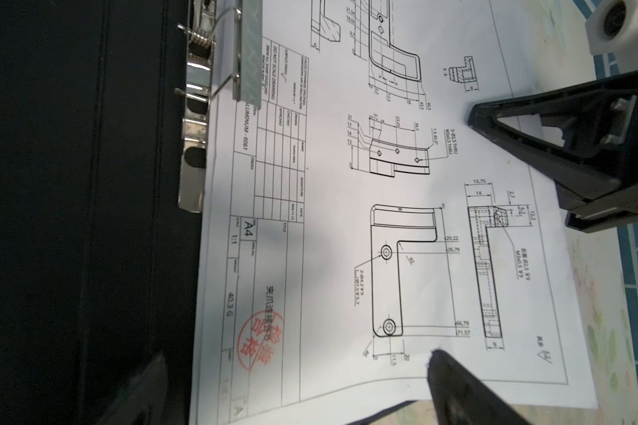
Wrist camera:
Query: In the wrist cam, what up/down offset separates the end effector's pointing axis from the drawing sheet located at (x=399, y=196)? Use centimetres. Just the number. Positive means down.
Result: -1.7
Query: The drawing sheet located at (x=399, y=196) — how far ahead of the fingertips along the approach axis? Use centimetres. Just the number.
Result: 9.1
Query: Which way is the drawing sheet located at (x=399, y=196) from the gripper, left or right?
Result: right
